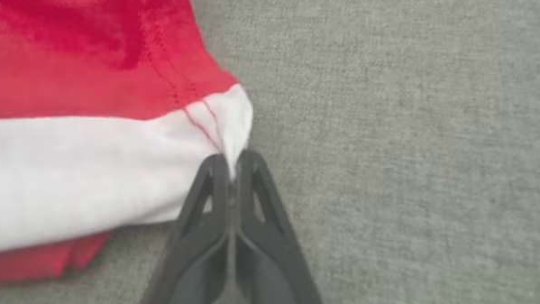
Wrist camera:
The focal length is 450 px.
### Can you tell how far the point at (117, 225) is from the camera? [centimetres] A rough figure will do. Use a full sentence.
The point at (117, 225) sits 10 centimetres from the camera.

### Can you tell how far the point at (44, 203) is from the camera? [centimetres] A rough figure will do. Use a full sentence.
The point at (44, 203) sits 10 centimetres from the camera.

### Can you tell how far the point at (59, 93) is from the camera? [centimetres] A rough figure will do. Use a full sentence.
The point at (59, 93) sits 12 centimetres from the camera.

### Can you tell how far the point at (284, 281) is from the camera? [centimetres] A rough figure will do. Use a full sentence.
The point at (284, 281) sits 7 centimetres from the camera.

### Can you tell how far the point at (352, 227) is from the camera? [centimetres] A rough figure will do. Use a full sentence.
The point at (352, 227) sits 11 centimetres from the camera.

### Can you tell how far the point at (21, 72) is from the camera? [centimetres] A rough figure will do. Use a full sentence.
The point at (21, 72) sits 12 centimetres from the camera.

